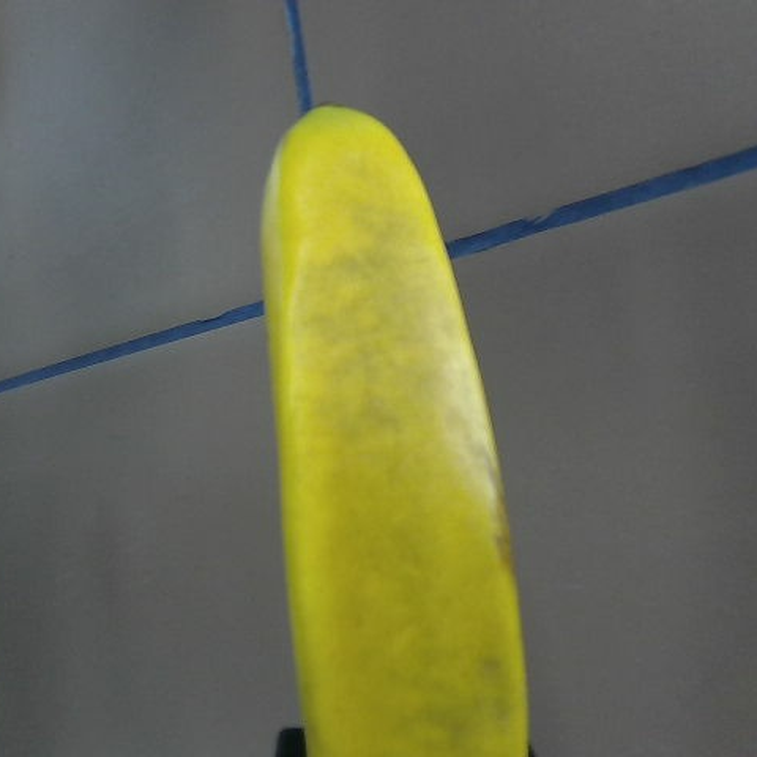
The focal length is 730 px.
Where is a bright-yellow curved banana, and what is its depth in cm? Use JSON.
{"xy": [401, 579], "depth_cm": 11.2}
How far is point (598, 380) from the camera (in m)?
0.355
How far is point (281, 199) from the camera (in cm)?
13.7
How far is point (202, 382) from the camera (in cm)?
49.9
